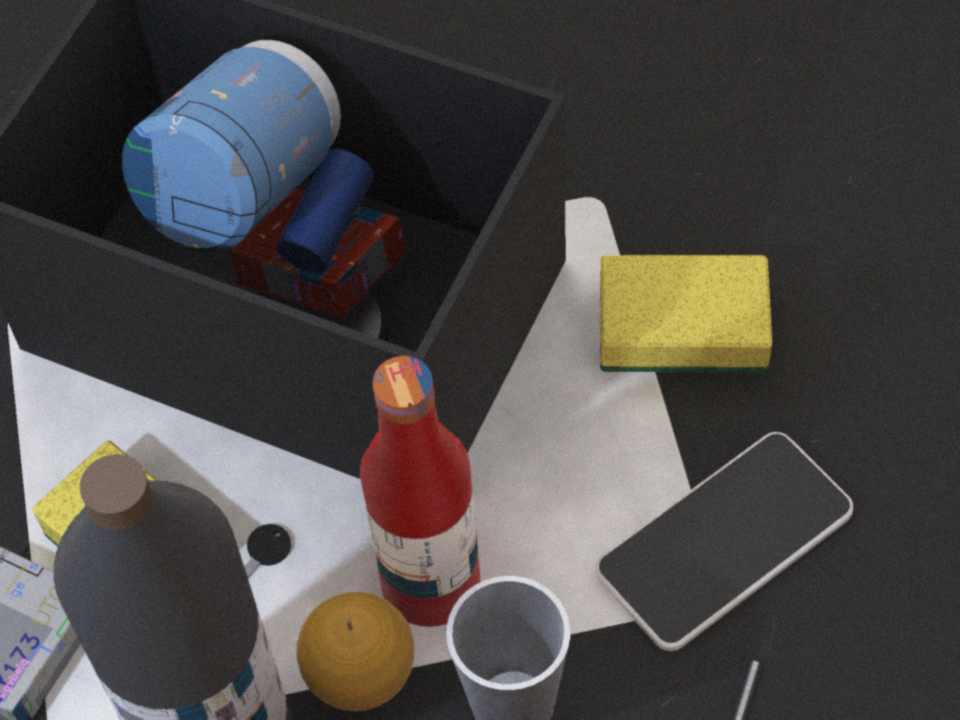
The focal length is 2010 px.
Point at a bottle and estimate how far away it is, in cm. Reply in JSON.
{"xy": [418, 498], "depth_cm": 106.2}
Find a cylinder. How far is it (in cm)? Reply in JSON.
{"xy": [325, 211], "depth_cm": 121.4}
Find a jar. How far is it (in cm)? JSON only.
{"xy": [231, 145], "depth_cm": 113.8}
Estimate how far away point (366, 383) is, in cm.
113.2
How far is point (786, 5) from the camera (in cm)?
143.2
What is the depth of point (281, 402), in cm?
120.0
